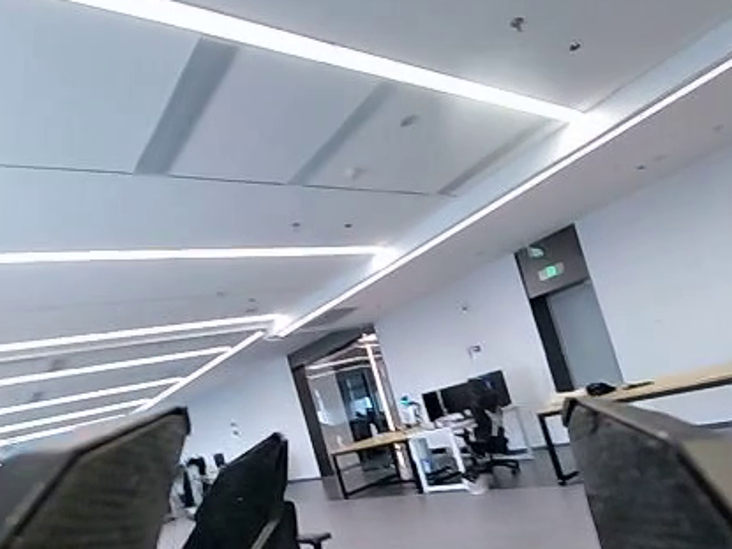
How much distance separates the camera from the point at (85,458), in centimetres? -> 7.8
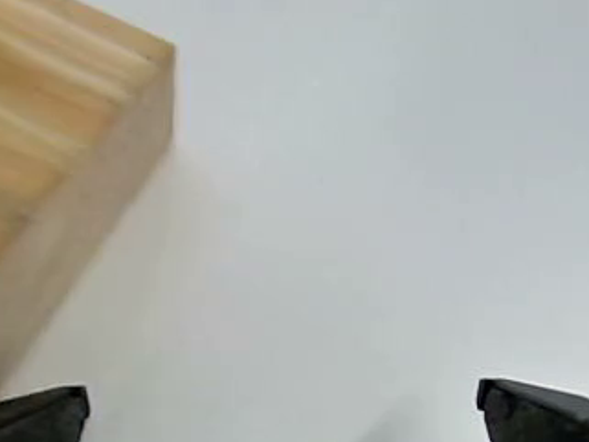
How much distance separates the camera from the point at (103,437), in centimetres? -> 9.8
